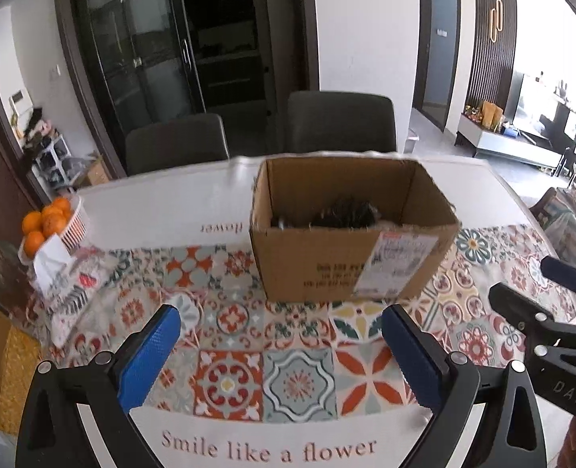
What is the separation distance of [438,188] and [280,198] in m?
0.236

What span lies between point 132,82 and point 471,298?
6.301 feet

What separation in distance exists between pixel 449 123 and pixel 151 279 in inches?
123.80

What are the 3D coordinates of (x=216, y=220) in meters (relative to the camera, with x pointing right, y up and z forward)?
(-0.144, 0.028, 0.483)

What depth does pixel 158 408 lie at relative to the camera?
242 mm

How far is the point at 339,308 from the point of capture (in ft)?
1.124

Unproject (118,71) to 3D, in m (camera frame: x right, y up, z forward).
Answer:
(-1.100, 1.079, 1.055)

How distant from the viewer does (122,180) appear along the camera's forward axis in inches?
25.44

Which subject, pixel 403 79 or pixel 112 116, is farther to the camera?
pixel 112 116

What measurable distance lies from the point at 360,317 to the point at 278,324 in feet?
0.385

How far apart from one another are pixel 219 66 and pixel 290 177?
316.7cm

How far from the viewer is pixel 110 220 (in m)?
0.516

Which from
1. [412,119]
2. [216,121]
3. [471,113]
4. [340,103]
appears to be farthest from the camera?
[412,119]

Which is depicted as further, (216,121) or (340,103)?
(340,103)

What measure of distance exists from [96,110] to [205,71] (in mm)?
1912

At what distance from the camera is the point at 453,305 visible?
0.320 metres

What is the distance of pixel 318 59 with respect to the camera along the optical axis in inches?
42.31

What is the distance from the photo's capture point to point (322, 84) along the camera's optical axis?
1.189 metres

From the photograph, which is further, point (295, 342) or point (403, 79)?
point (403, 79)

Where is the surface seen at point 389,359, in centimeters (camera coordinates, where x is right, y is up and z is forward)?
(13.8, -16.9, 28.1)

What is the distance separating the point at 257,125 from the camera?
2482mm

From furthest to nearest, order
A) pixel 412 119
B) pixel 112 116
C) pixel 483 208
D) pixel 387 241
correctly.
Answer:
pixel 412 119
pixel 112 116
pixel 483 208
pixel 387 241

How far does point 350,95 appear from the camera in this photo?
69.8 cm
